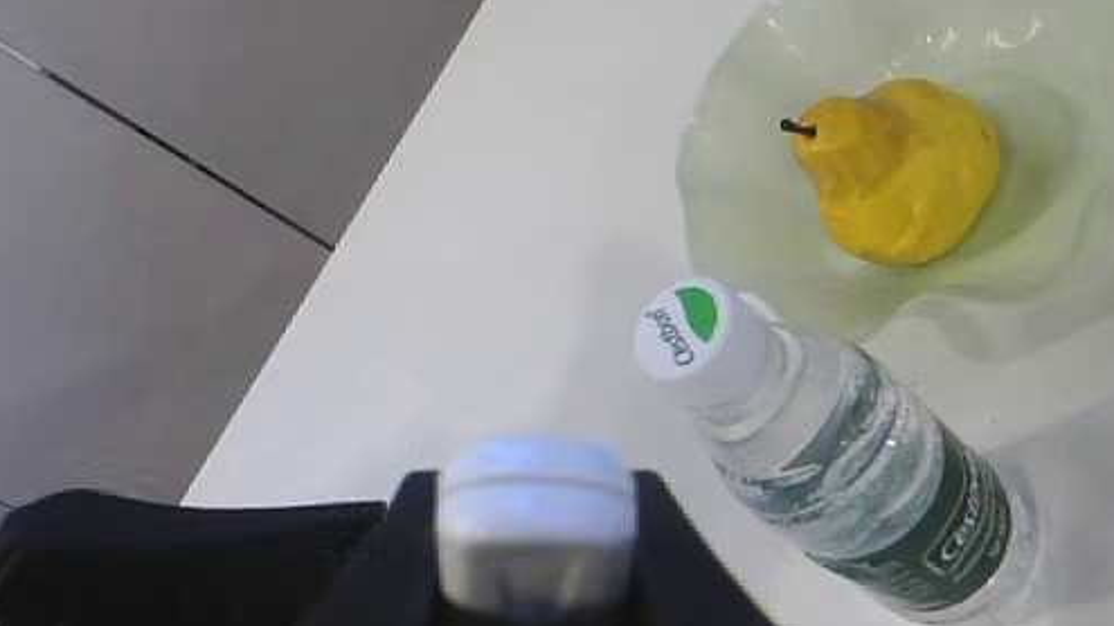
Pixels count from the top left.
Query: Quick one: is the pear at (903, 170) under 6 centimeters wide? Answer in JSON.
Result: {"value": false}
